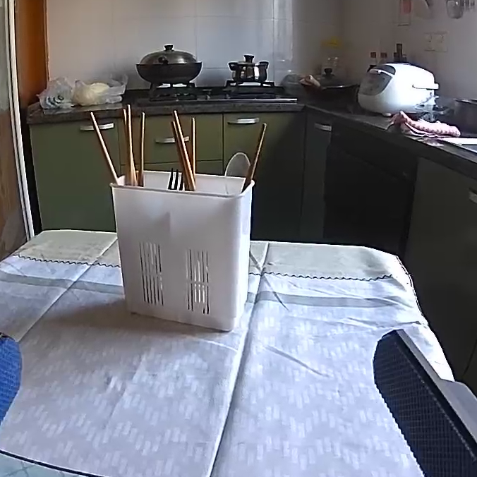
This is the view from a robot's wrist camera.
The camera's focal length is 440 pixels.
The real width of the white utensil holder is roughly 14.4cm.
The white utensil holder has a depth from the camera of 44.4cm.
